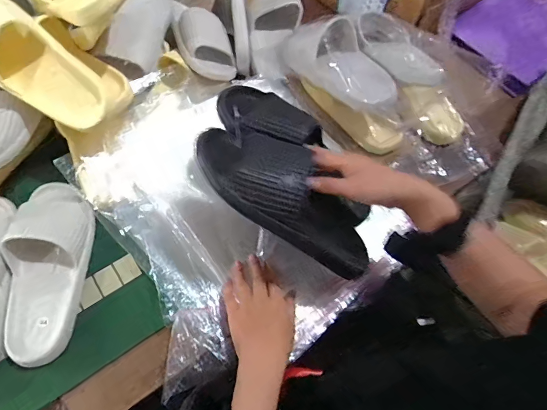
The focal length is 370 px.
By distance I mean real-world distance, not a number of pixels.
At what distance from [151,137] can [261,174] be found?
23.0 centimetres

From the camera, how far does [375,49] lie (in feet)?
2.12

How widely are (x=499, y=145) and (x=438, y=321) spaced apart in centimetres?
31.0

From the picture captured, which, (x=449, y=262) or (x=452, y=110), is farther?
(x=452, y=110)

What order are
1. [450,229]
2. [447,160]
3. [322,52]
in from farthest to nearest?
[447,160]
[322,52]
[450,229]

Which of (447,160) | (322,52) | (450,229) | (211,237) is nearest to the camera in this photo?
(450,229)

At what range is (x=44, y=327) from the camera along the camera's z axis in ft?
1.54

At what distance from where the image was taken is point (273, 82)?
26.96 inches

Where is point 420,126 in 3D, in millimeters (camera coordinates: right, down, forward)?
(251, -136, 656)

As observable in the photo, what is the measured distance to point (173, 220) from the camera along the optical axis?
0.53m

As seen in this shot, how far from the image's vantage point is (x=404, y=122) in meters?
0.67

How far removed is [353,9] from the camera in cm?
76.7

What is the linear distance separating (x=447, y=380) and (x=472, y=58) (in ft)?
1.84

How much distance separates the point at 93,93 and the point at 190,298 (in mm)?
312

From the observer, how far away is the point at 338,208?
1.533 ft

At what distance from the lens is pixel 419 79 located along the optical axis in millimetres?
637

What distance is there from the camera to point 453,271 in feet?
1.54

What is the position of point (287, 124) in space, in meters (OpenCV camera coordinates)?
(0.018, -0.105, 0.488)

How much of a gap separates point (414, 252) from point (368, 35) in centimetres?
38.5

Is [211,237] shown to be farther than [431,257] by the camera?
Yes

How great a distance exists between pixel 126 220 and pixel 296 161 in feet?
0.89

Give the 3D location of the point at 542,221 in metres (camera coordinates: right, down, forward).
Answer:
(0.471, 0.028, 0.685)

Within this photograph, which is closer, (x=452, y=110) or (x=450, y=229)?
(x=450, y=229)
